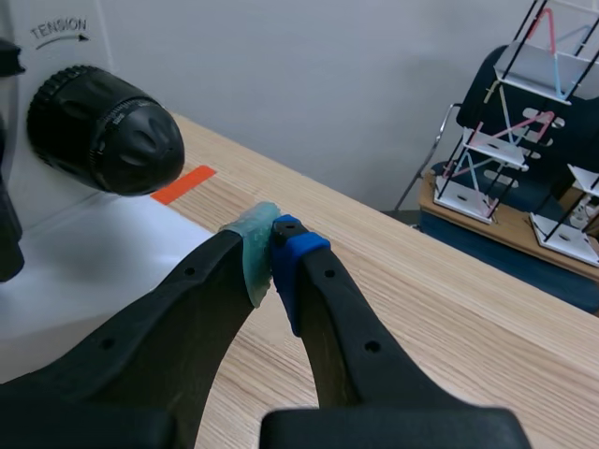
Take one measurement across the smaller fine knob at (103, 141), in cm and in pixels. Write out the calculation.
Actual span ≈ 5.3 cm
Edge pixels: (82, 183), (132, 85)
Span in pixels = √((132 − 82)² + (183 − 85)²) = 110 px
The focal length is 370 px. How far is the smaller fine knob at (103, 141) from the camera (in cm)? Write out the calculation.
Depth = focal length × actual span / span in pixels = 370 × 5.3 / 110 = 17.8 cm
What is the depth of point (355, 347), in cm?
6.7
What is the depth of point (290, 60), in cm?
107.0
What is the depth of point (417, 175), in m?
1.165
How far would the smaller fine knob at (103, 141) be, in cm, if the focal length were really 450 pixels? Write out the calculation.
Depth = focal length × actual span / span in pixels = 450 × 5.3 / 110 = 21.7 cm
